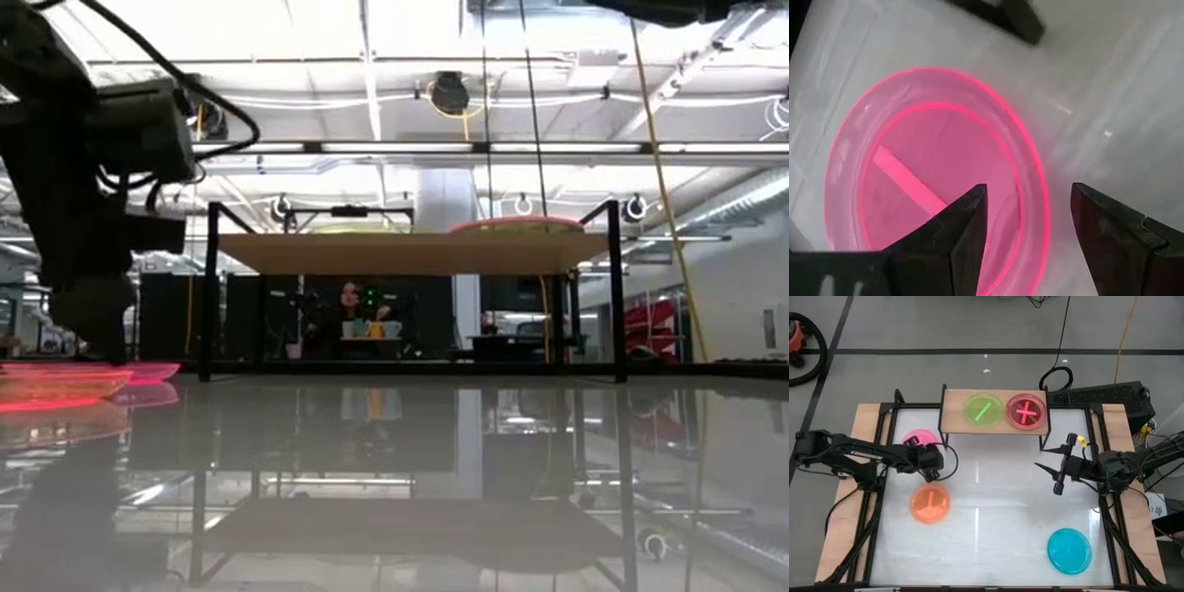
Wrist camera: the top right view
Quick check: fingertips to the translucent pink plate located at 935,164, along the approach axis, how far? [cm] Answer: 6.6 centimetres
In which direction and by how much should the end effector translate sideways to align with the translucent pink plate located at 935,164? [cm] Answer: 5.8 centimetres left
